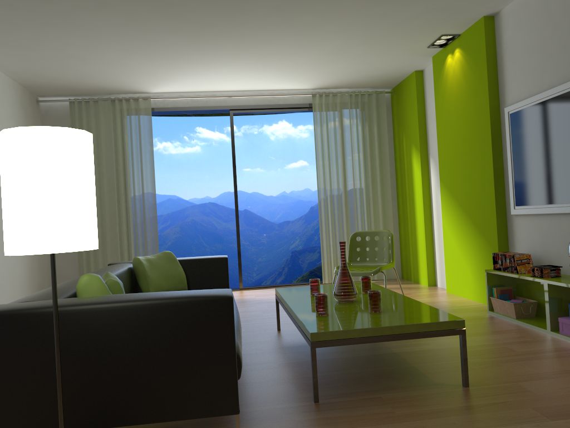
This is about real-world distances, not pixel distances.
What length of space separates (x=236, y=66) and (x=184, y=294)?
13.1ft

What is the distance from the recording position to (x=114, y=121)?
20.8ft

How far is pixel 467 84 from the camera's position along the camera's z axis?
4793mm

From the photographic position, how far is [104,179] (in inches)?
247

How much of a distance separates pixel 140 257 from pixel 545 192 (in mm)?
3223

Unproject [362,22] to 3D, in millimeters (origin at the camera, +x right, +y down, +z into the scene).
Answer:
(695, -1716, 4417)

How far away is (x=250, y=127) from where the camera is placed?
12.9 meters

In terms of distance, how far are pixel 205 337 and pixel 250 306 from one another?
3.39m

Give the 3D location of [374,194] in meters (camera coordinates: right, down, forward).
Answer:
(1.23, -0.26, 6.73)

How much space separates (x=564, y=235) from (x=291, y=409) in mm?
2565

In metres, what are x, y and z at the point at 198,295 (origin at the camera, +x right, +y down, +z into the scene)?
(-0.35, 0.33, 1.98)

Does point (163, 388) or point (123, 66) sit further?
point (123, 66)

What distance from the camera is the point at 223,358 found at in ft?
6.44

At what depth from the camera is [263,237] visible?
12.9 metres

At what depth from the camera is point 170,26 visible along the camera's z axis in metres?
4.27

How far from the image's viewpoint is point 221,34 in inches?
178

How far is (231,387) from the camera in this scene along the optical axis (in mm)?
1967

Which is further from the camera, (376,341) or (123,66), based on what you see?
(123,66)

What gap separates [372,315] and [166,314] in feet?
4.23

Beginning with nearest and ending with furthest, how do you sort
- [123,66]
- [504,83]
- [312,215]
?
[504,83] → [123,66] → [312,215]

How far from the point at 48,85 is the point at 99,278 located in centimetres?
444

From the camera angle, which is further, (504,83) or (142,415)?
(504,83)

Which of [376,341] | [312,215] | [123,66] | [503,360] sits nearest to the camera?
[376,341]
